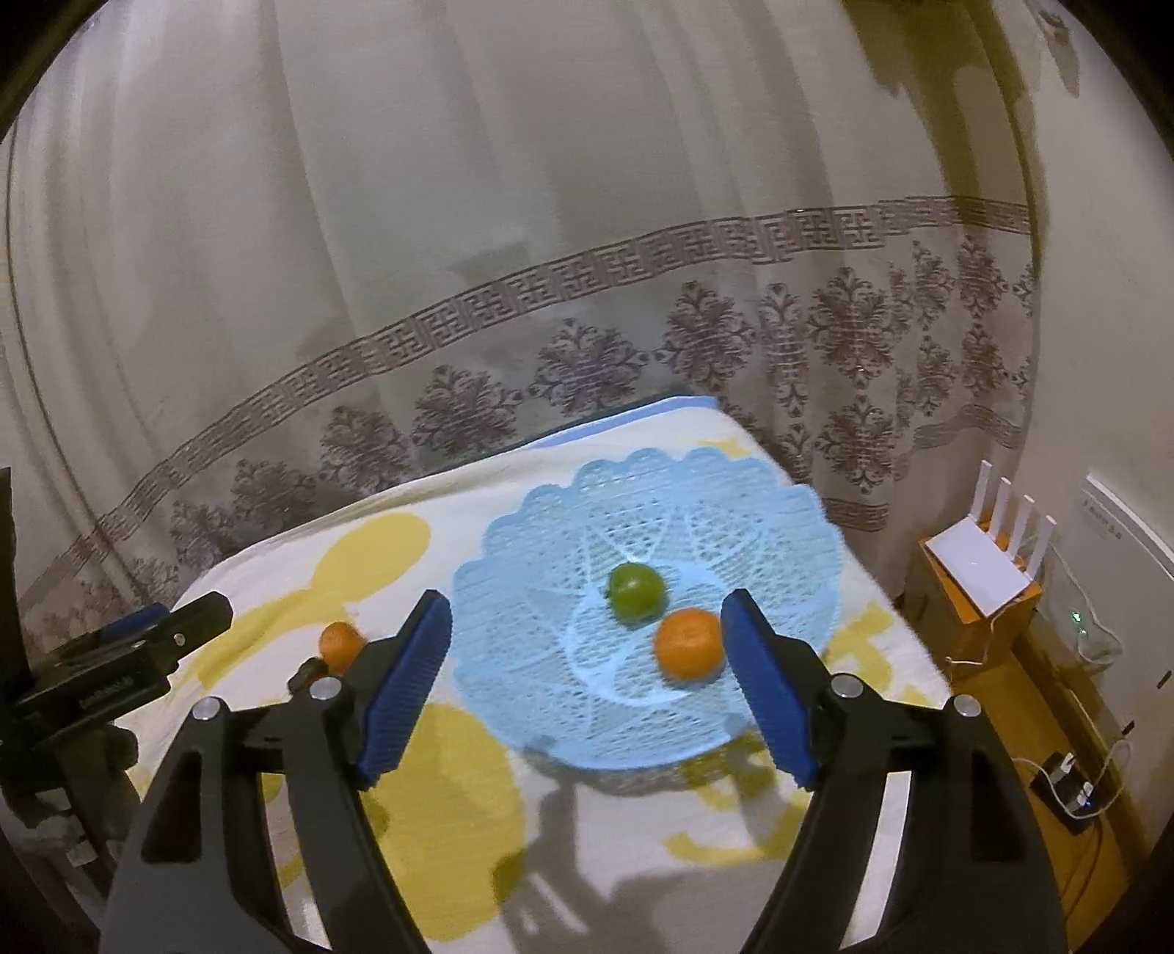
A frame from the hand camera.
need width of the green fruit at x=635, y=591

3.5 centimetres

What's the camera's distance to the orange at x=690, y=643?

Maybe 20.3 centimetres.

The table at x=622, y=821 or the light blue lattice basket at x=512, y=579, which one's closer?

The table, by the look of it.

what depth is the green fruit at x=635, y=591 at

It's 24.4 centimetres away.

